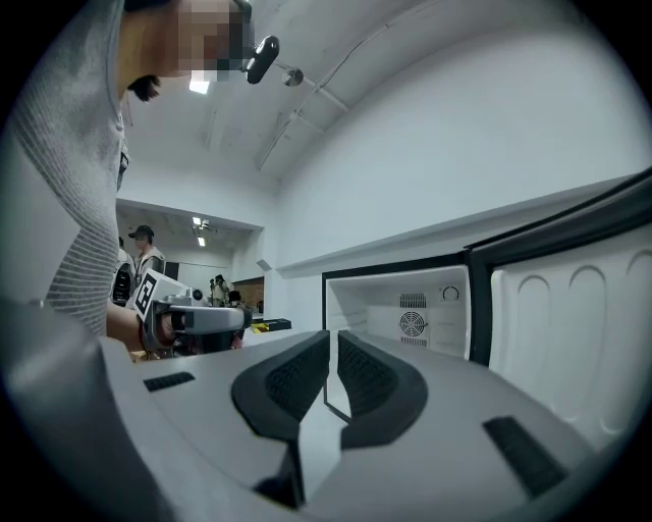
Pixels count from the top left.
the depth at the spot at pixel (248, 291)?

about 3.52 meters

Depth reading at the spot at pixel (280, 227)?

about 2.23 meters

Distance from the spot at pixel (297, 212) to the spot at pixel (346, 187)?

about 0.82 meters

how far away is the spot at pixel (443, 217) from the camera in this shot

about 0.68 meters

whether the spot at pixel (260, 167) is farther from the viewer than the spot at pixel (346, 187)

yes

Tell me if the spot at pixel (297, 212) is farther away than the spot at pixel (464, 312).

yes

